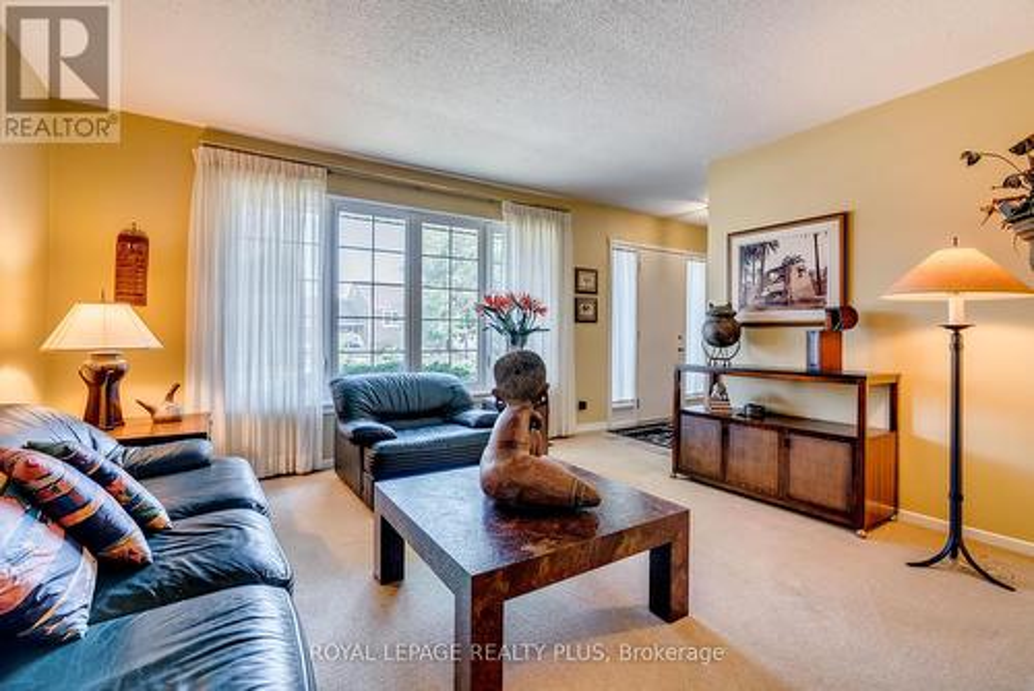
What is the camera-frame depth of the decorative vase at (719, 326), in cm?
352.7
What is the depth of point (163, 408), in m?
2.891
